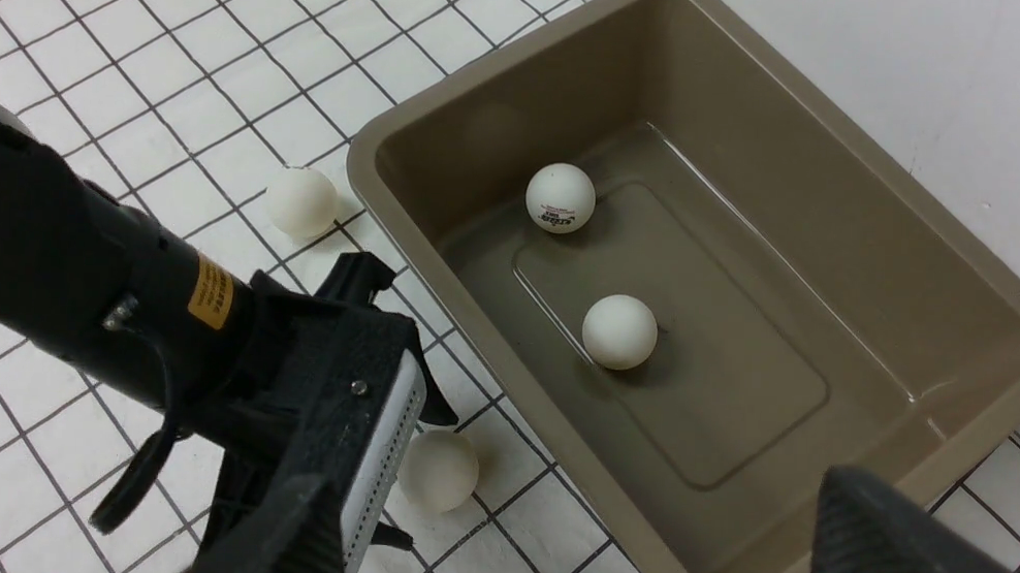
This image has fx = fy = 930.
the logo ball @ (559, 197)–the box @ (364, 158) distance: 11.5cm
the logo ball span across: 4.0cm
